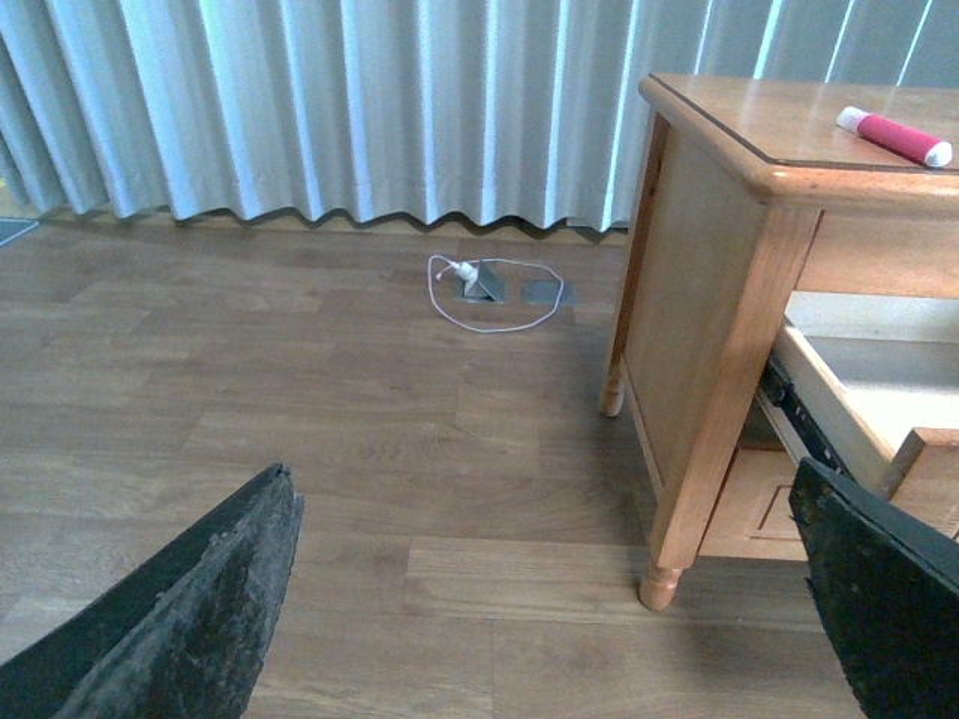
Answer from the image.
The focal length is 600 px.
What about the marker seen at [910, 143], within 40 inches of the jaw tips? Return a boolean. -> true
